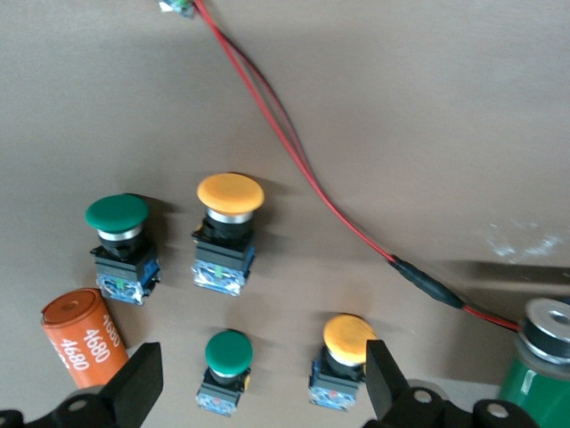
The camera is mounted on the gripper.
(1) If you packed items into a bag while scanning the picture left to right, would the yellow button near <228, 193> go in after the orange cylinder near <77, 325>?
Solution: yes
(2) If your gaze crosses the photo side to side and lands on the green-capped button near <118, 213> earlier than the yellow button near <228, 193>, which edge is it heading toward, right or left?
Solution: right
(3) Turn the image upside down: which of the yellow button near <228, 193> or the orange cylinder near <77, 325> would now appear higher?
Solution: the orange cylinder
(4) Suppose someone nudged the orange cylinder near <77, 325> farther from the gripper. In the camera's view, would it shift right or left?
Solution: left
